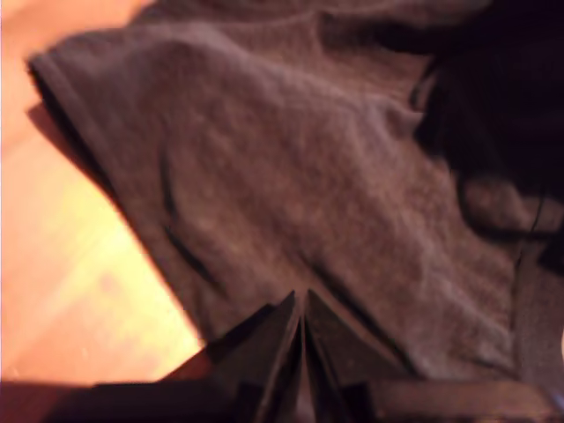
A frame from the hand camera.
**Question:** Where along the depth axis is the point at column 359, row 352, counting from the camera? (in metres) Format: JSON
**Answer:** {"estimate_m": 0.089}

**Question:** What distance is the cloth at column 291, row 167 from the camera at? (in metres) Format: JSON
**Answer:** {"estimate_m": 0.178}

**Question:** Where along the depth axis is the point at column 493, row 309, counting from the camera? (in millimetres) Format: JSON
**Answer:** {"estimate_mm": 199}

